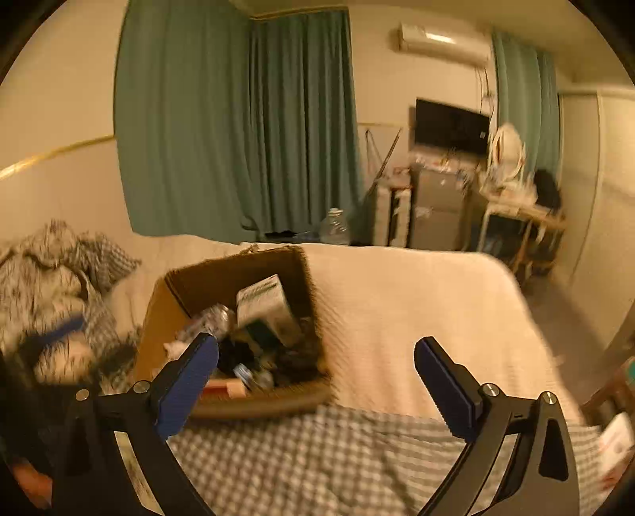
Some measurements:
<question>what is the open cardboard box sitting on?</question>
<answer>it's sitting on a bed with a pale cover and a checkered cloth.</answer>
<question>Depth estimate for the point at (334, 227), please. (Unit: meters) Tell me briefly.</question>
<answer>1.74 meters.</answer>
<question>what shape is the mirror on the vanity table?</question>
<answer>oval</answer>
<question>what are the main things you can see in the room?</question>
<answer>bed, cardboard box, curtains, tv, air conditioner, small fridge, vanity table</answer>
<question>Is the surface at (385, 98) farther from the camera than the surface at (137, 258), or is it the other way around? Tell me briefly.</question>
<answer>Probably the surface at (385, 98).</answer>
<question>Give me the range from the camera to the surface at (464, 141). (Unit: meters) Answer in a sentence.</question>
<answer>It's about 1.64 meters away.</answer>
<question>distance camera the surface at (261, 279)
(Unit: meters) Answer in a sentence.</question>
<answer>It's roughly 0.42 meters from the lens.</answer>
